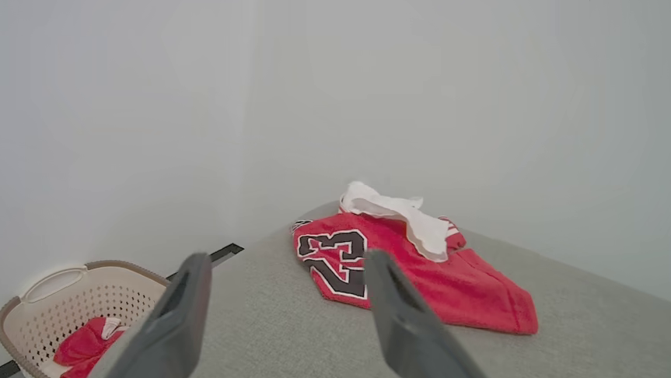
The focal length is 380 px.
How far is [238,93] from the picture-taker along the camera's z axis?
83.8 centimetres

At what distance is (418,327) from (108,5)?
0.631 metres

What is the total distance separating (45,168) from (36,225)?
88 millimetres

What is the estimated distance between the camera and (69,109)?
0.505m

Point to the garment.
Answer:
(415, 278)

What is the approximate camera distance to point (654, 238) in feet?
2.083

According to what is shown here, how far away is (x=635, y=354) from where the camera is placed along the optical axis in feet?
1.137

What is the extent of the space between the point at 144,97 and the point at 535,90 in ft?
2.091

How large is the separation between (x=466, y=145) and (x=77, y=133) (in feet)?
2.088

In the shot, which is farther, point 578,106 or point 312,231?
point 578,106

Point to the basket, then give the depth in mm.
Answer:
(58, 309), 552 mm

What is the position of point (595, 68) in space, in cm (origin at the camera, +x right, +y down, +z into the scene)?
(38.1, -17.8, 60.2)

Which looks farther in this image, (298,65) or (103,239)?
(298,65)

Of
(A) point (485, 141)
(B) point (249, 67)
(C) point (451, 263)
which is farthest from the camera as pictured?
(B) point (249, 67)

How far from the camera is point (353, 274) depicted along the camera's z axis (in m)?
0.369

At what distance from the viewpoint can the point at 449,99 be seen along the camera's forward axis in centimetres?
69.0

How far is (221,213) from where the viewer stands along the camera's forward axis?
0.929 m

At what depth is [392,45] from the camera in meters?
0.701

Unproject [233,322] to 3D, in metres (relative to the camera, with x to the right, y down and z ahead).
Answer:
(-0.086, 0.113, 0.310)
